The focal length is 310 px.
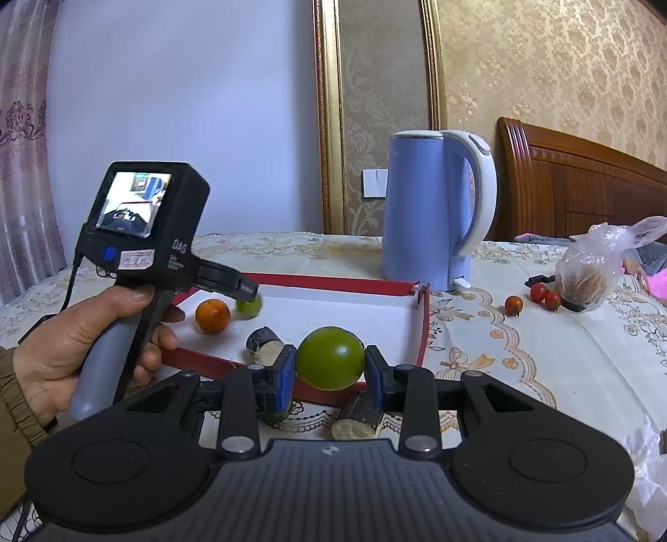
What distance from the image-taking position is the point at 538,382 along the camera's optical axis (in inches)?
9.61

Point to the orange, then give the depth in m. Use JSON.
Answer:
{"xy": [213, 315], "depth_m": 0.347}

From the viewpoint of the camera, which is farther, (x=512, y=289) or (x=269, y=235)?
(x=269, y=235)

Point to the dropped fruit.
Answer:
(250, 306)

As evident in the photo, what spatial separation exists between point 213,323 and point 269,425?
0.159m

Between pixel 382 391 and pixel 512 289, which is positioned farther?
pixel 512 289

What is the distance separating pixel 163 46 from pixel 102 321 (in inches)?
48.48

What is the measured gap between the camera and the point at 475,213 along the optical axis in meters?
0.359

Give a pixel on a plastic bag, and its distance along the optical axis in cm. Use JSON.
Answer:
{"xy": [592, 271], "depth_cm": 30.8}

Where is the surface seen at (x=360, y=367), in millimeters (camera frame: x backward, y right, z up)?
(-133, 14, -39)

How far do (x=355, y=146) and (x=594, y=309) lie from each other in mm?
789

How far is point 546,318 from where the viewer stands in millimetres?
345

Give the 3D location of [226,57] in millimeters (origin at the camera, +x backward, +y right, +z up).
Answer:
(-858, -364, 777)

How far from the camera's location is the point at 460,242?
40.4 cm

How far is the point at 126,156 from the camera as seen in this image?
97.4 centimetres

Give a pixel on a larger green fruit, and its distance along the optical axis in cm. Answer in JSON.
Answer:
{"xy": [329, 358], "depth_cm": 12.9}

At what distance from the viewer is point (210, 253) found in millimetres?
650

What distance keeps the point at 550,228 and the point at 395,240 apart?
2.792ft

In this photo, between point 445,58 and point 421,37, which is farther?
point 445,58

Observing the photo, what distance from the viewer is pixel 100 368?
6.15 inches

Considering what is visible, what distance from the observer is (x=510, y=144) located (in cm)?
87.2
